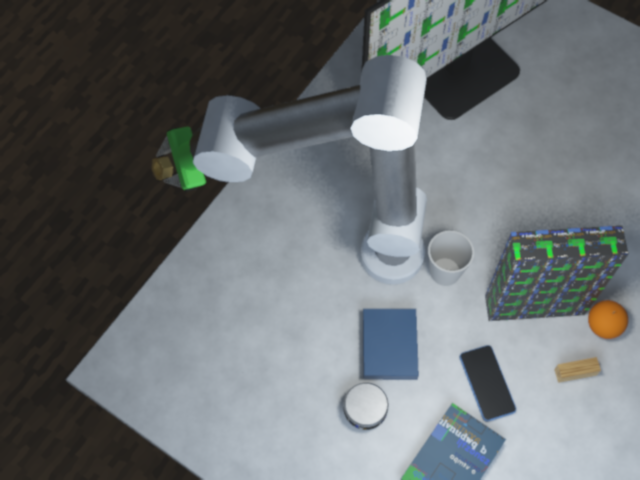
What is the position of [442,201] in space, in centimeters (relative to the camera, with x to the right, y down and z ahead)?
(25.7, -8.1, 197.6)

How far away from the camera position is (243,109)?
59.99 inches

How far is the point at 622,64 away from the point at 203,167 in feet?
3.535

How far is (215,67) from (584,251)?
74.34 inches

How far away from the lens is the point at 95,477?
2.626 m

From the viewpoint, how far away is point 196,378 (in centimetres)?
182.3

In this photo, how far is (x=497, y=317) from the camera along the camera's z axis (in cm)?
184.5

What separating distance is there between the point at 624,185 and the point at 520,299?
418mm

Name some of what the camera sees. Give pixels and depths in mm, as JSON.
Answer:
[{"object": "cup", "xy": [449, 257], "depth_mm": 1911}]

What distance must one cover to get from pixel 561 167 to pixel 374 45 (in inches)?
21.02

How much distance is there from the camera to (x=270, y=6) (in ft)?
10.814

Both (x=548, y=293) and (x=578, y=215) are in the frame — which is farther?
(x=578, y=215)

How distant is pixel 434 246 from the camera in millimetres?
1854

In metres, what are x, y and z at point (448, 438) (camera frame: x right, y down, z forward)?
(0.238, 0.367, 1.740)

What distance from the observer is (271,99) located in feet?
10.290

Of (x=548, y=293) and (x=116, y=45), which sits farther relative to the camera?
(x=116, y=45)

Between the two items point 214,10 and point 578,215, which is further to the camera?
point 214,10

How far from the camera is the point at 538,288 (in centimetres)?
171.3
